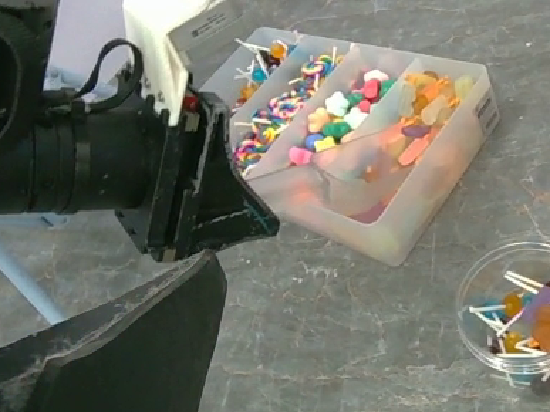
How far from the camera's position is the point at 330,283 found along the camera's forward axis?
1.596 feet

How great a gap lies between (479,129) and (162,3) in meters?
0.277

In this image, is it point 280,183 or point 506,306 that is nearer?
point 506,306

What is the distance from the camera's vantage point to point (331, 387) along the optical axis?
0.431 metres

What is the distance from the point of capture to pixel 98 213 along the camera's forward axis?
0.694 meters

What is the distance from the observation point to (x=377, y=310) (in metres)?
0.450

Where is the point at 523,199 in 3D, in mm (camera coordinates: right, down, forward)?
(189, -5, 444)

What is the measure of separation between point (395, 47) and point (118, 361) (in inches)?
23.04

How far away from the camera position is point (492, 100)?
485 millimetres

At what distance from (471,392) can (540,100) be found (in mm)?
261

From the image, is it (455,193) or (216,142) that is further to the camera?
(455,193)

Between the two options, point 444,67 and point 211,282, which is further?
point 444,67

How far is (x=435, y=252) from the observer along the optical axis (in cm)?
45.5

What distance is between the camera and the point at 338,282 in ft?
1.589

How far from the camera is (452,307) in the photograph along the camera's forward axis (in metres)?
0.420

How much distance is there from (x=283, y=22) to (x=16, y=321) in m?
0.438

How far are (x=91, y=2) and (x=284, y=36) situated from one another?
0.403 metres

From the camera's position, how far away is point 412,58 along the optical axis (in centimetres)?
53.4

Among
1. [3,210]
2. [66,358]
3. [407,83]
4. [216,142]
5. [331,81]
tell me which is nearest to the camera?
[66,358]

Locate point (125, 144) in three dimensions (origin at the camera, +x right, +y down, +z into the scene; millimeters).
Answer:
(-74, -32, 338)

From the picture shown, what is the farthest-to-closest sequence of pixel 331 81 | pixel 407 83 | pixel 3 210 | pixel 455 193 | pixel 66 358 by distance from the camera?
pixel 331 81
pixel 407 83
pixel 455 193
pixel 3 210
pixel 66 358

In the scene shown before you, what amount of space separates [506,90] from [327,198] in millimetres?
191

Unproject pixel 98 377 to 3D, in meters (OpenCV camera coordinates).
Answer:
(-0.025, 0.025, 0.095)
